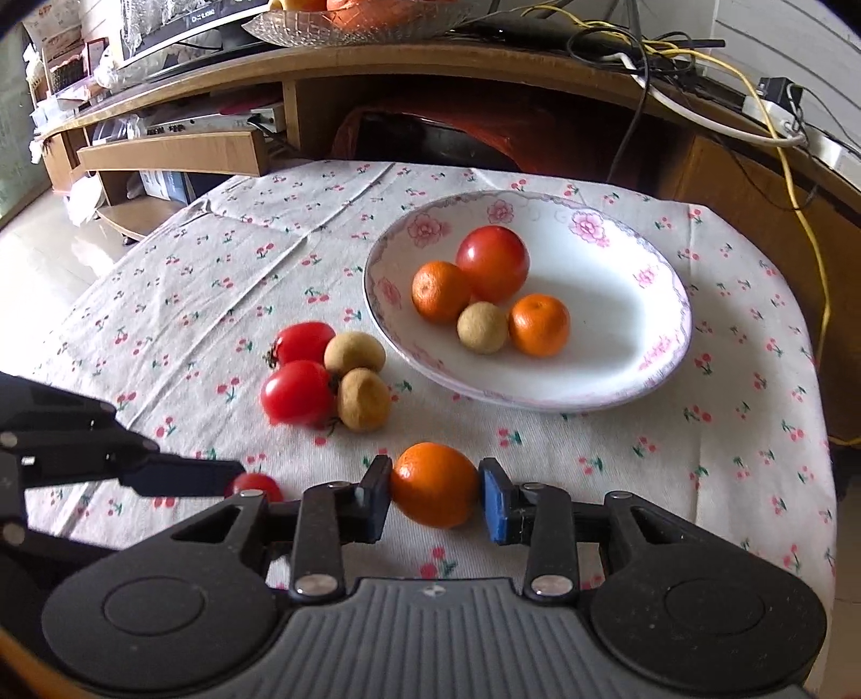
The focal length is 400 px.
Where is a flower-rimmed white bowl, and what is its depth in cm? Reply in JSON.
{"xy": [668, 301], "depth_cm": 19.9}
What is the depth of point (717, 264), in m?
0.250
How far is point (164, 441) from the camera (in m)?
0.177
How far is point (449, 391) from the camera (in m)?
0.199
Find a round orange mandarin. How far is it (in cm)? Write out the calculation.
Pixel: (434, 485)
Edges: (426, 526), (445, 445)
Size in the image = √((445 - 426)² + (526 - 445)²) = 83 px
Physical size ≈ 2.9 cm
Distance from the camera = focal length · physical size / size in the image = 400 · 2.9 / 83 = 14.0 cm
